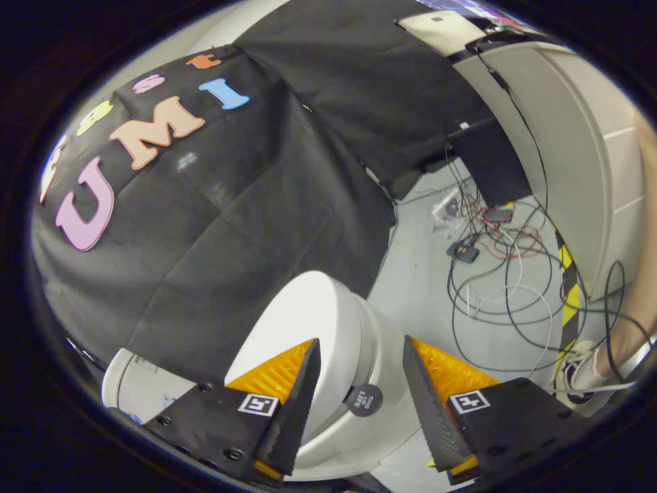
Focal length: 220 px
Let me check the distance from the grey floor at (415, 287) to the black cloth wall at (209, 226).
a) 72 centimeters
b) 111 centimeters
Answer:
a
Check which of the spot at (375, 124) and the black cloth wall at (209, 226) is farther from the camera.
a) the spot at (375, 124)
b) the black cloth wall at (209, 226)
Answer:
a
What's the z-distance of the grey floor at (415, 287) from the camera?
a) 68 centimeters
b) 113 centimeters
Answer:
a
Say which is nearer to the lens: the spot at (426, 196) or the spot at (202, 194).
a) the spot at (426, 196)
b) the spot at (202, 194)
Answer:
b
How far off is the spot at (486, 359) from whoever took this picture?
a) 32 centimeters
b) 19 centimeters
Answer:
a
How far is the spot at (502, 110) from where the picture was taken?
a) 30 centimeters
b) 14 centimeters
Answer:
a
